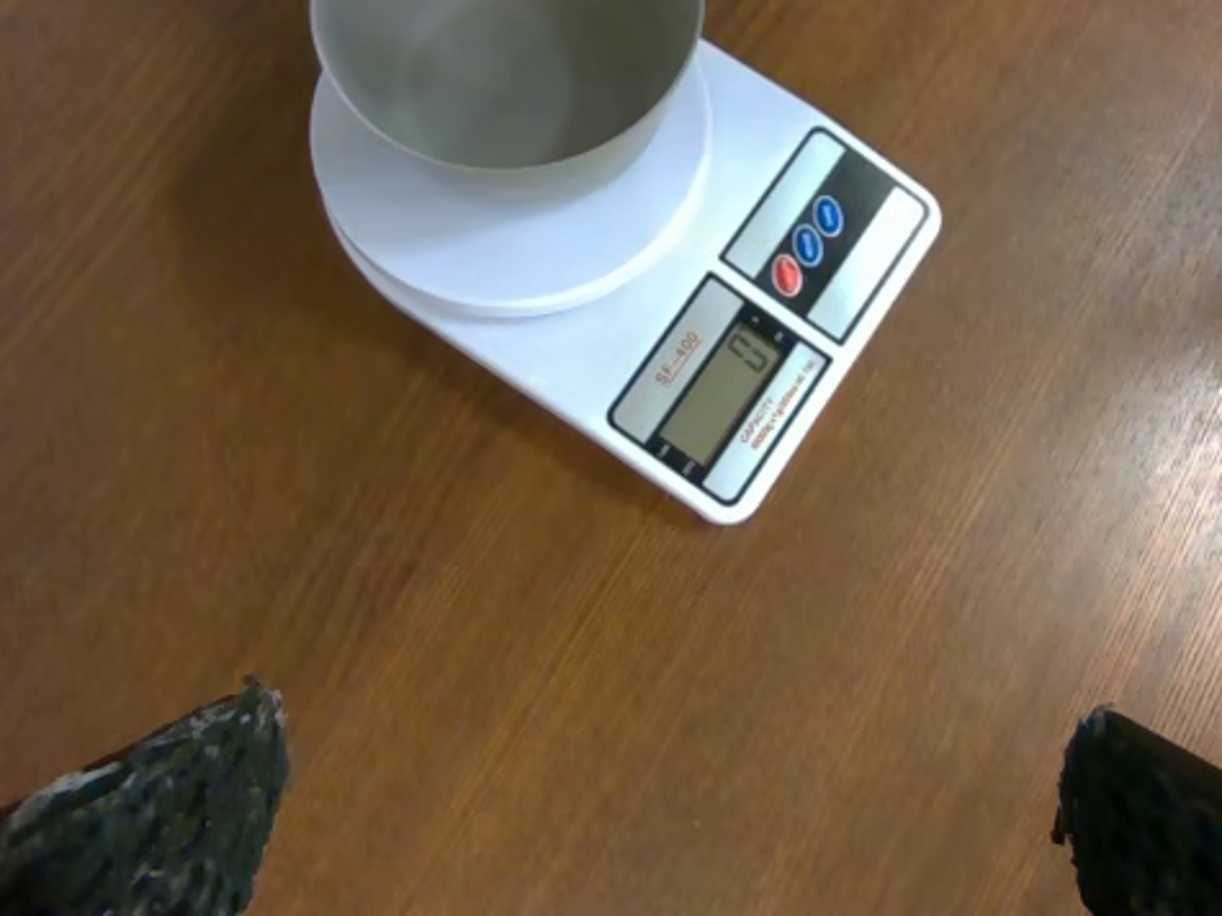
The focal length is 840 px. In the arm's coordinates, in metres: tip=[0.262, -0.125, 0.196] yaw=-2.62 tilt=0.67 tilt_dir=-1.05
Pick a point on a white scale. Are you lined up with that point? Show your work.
White scale: at (667, 297)
Spot straight below the gripper: (686, 675)
Offset right in the image ~ -0.007 m
Offset up in the image ~ 0.133 m
Image right, in the arm's axes = (cos(yaw), sin(yaw)) = (cos(-2.62), sin(-2.62)) = (-0.867, -0.498)
Image up, in the arm's axes = (-sin(yaw), cos(yaw)) = (0.498, -0.867)
Move = offset right * image right + offset up * image up = -0.007 * (-0.867, -0.498) + 0.133 * (0.498, -0.867) = (0.072, -0.112) m
New position = tip + move = (0.262, -0.125) + (0.072, -0.112) = (0.334, -0.237) m
Length of the move = sqrt(0.072**2 + (-0.112)**2) = 0.133 m
Lined up (within 0.02 m)? 0.133 >= 0.02, so no
